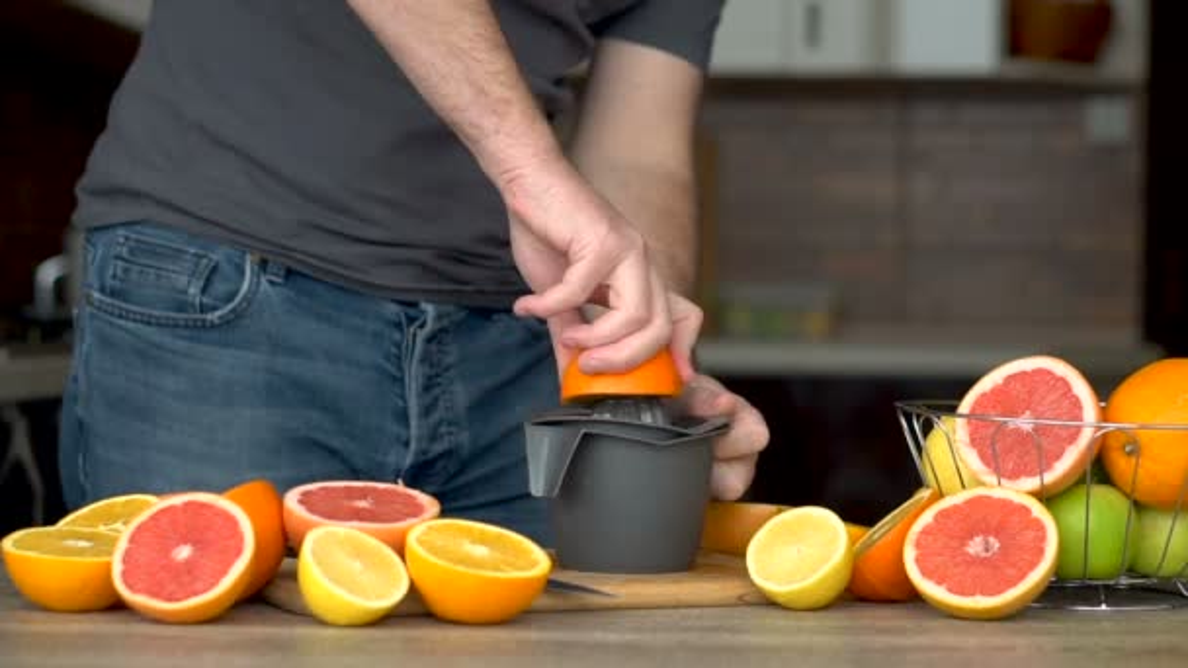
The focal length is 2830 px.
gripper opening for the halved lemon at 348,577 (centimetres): 7
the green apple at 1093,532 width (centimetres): 6
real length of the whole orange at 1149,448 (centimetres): 9
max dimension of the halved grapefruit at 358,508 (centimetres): 10
